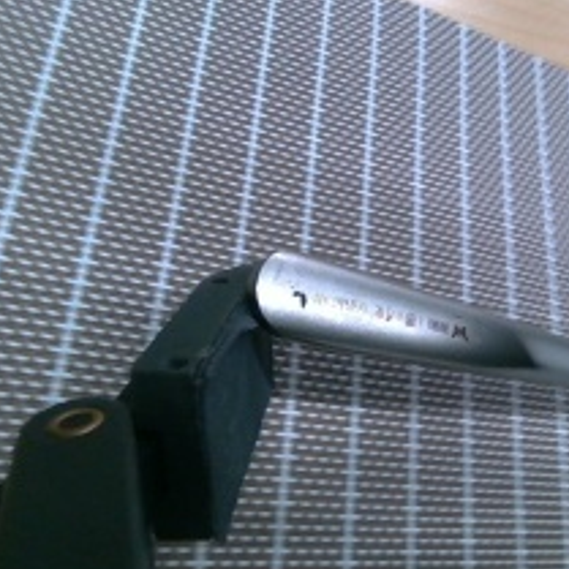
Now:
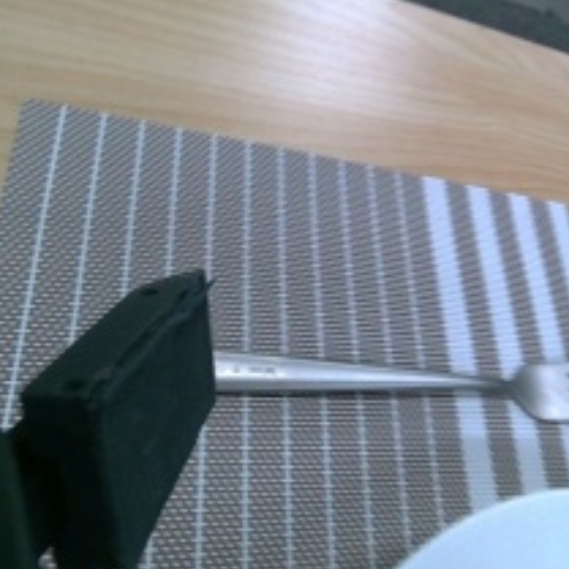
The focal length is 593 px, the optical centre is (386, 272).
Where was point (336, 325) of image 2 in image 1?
[488, 286]
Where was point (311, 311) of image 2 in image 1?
[455, 260]
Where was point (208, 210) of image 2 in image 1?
[315, 82]
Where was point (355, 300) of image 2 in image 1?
[514, 252]
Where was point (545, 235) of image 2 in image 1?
out of view
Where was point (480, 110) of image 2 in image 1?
out of view
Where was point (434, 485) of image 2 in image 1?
out of view
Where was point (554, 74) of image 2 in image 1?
out of view
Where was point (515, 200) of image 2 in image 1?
out of view
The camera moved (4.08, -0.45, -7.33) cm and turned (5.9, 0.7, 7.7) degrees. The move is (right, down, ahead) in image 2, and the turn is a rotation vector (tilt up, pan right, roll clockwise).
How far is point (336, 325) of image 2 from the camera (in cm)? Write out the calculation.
Same point in image 1: (488, 286)
Lens distortion: small
Corrected for the turn = (488, 286) rotated by (-5.9, -0.7, -7.7) degrees = (486, 334)
Disparity in x = 486 - 336 = 150 px
Pixels from centre = 486 - 386 = 100 px
Depth = (focal length * move right - pixels from centre * move ahead) / disparity = (593 * 4.08 - 100 * (-7.33)) / 150 = (2419.44 - (-733)) / 150 = 3152.44 / 150 = 21.0 cm
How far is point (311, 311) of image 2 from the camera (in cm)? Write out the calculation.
Same point in image 1: (455, 260)
Lens distortion: small
Corrected for the turn = (455, 260) rotated by (-5.9, -0.7, -7.7) degrees = (450, 312)
Disparity in x = 450 - 311 = 139 px
Pixels from centre = 450 - 386 = 64 px
Depth = (focal length * move right - pixels from centre * move ahead) / disparity = (593 * 4.08 - 64 * (-7.33)) / 139 = (2419.44 - (-469.12)) / 139 = 2888.56 / 139 = 20.8 cm
